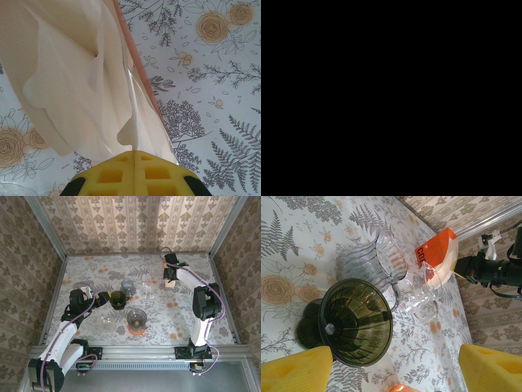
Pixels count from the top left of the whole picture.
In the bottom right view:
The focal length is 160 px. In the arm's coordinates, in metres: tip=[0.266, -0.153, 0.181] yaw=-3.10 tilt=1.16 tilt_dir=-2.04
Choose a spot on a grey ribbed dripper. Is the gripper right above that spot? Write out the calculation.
Grey ribbed dripper: at (369, 263)
Spot straight below the gripper: (293, 364)
Offset right in the image ≈ 0.043 m
Offset up in the image ≈ 0.136 m
Image right, in the arm's axes = (cos(yaw), sin(yaw)) = (cos(-3.10), sin(-3.10)) = (-0.999, -0.042)
Image up, in the arm's axes = (-sin(yaw), cos(yaw)) = (0.042, -0.999)
Move = offset right × image right + offset up × image up = 0.043 × (-0.999, -0.042) + 0.136 × (0.042, -0.999) = (-0.037, -0.138) m
New position = tip + move = (0.266, -0.153) + (-0.037, -0.138) = (0.229, -0.291) m
Distance to move = √((-0.037)² + (-0.138)²) = 0.143 m
Lined up (within 0.02 m)? 0.143 ≥ 0.02, so no
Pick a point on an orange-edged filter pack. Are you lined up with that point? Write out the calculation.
Orange-edged filter pack: at (434, 247)
Spot straight below the gripper: (293, 364)
Offset right in the image ≈ 0.282 m
Offset up in the image ≈ 0.335 m
Image right, in the arm's axes = (cos(yaw), sin(yaw)) = (cos(-3.10), sin(-3.10)) = (-0.999, -0.042)
Image up, in the arm's axes = (-sin(yaw), cos(yaw)) = (0.042, -0.999)
Move = offset right × image right + offset up × image up = 0.282 × (-0.999, -0.042) + 0.335 × (0.042, -0.999) = (-0.268, -0.347) m
New position = tip + move = (0.266, -0.153) + (-0.268, -0.347) = (-0.002, -0.500) m
Distance to move = √((-0.268)² + (-0.347)²) = 0.438 m
Lined up (within 0.02 m)? 0.438 ≥ 0.02, so no
